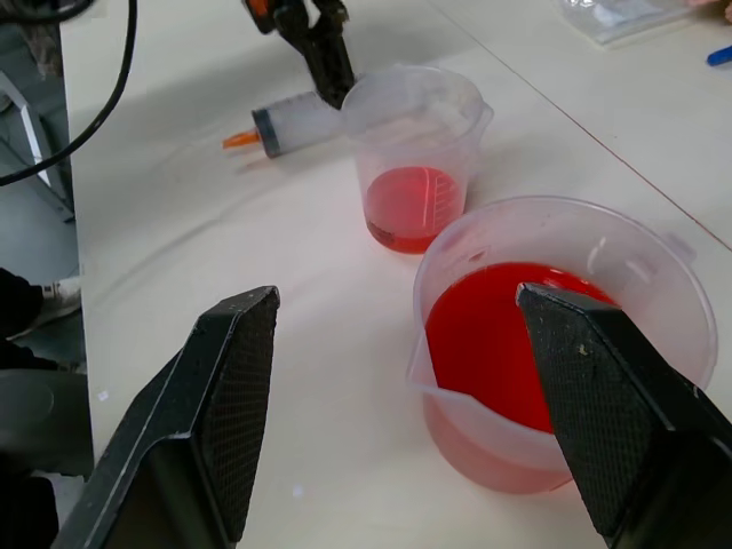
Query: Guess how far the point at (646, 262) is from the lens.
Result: about 17.8 cm
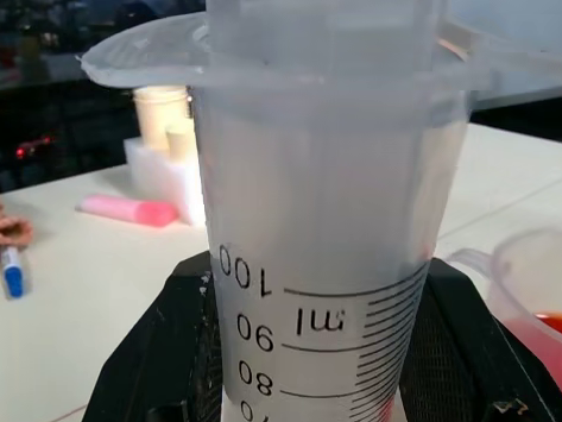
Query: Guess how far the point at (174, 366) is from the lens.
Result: about 5.9 cm
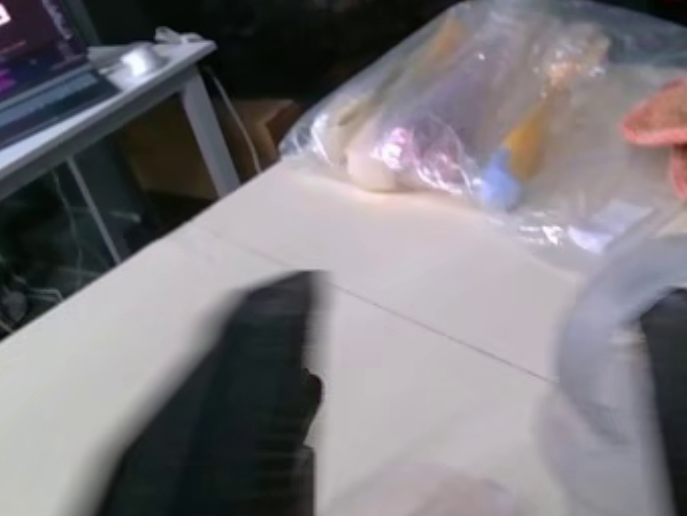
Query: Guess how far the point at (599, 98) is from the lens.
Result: about 67.2 cm
